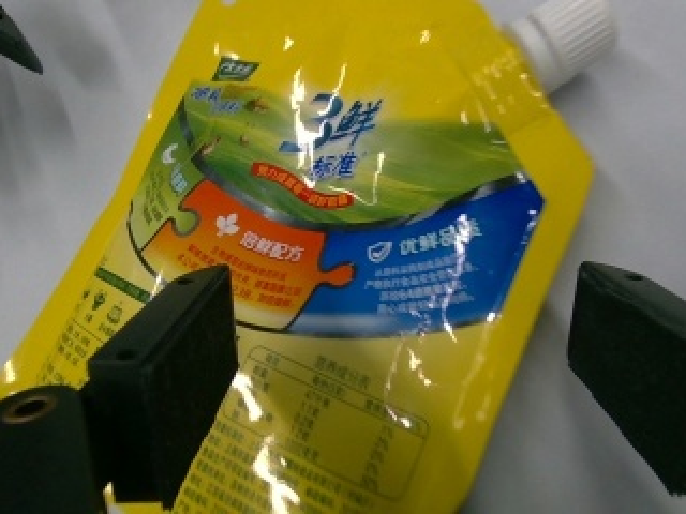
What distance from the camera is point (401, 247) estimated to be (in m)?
0.120

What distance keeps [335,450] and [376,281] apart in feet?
0.137

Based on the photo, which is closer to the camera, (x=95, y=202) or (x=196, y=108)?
(x=196, y=108)

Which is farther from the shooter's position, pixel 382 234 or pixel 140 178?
pixel 140 178

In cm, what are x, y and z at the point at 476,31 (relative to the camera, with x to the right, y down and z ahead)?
(3.8, -6.5, 13.1)

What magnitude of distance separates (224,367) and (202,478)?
44mm

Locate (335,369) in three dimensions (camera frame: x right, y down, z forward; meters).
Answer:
(-0.002, 0.028, 0.115)

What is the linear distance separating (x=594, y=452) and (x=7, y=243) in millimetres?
225

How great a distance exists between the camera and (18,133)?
224mm

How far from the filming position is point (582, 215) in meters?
0.120

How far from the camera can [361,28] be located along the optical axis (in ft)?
0.487

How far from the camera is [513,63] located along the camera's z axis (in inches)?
4.91

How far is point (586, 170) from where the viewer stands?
0.383 feet

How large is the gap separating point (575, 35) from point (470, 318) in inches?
3.28

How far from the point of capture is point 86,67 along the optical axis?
224 millimetres

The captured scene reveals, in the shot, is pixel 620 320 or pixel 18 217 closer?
pixel 620 320

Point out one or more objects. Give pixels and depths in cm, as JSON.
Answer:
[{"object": "pouch", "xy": [361, 215], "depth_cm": 12.7}]

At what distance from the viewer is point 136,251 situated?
0.147 meters
